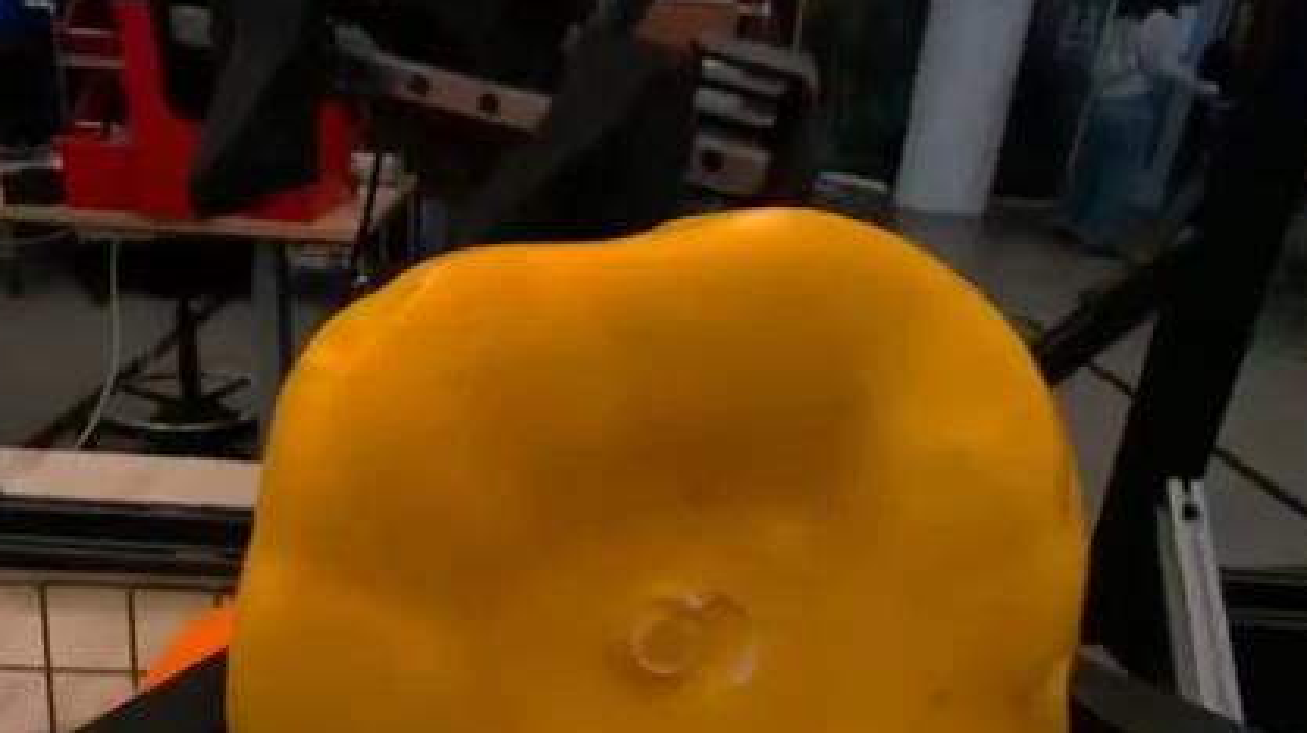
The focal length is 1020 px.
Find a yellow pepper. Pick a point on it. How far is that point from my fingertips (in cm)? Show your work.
Where the fingertips would meet: pixel (652, 668), depth: about 11.0 cm
Yellow pepper: pixel (659, 593), depth: about 7.7 cm
Forward = object depth - fingertip depth = 7.7 - 11.0 = -3.3 cm
Right of the fingertips: about -0.2 cm
Down from the fingertips: about -1.1 cm
Straight-line distance = sqrt(forward^2 + right^2 + down^2) = sqrt((-3.3)^2 + (-0.2)^2 + (-1.1)^2) = 3.5 cm
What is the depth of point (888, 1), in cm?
480.1
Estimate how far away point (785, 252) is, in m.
0.076
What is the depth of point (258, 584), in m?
0.075
